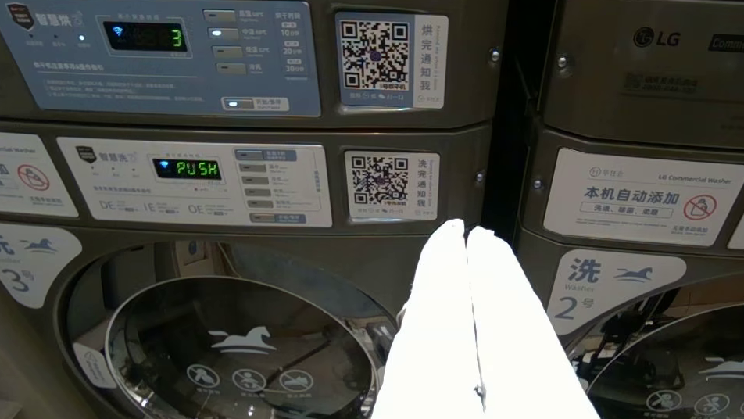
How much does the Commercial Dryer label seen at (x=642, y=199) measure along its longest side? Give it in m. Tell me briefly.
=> It measures roughly 0.196 metres.
